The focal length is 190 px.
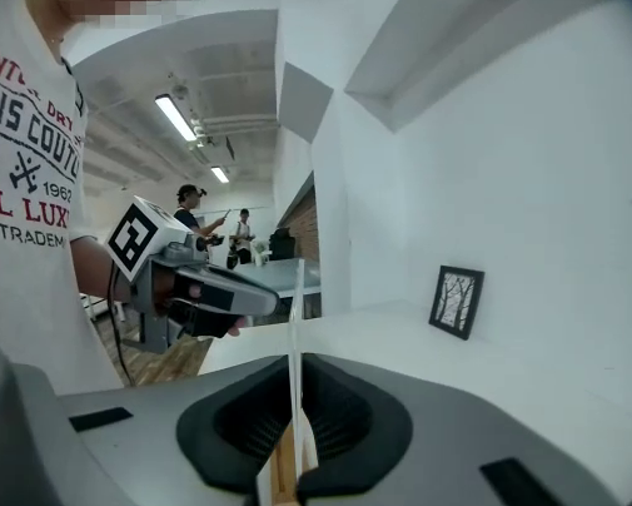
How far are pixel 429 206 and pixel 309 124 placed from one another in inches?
24.38

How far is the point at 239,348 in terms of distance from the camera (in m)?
0.382

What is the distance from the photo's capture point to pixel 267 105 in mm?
2480

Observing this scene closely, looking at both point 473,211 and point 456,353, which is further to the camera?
point 473,211

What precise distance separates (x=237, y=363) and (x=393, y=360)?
0.310 meters

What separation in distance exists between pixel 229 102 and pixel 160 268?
3.259 m

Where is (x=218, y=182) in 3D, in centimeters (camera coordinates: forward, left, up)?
(402.0, 228.3, 170.1)

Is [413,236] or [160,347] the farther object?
[413,236]

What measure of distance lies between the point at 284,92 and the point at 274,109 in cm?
259.5

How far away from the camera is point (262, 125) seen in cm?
251.0

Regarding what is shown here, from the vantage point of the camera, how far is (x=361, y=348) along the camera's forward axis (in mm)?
374

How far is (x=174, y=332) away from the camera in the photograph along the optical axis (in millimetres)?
166

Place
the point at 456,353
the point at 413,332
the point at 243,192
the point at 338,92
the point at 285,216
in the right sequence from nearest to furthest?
the point at 456,353
the point at 413,332
the point at 338,92
the point at 285,216
the point at 243,192

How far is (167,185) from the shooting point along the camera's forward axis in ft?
11.822

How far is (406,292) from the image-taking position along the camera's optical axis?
59.0 cm

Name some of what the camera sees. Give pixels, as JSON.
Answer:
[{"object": "holder", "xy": [285, 477]}, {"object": "card", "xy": [293, 318]}]

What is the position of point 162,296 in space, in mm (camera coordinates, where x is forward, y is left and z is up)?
(158, 159, -44)

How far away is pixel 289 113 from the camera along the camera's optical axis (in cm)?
74.3
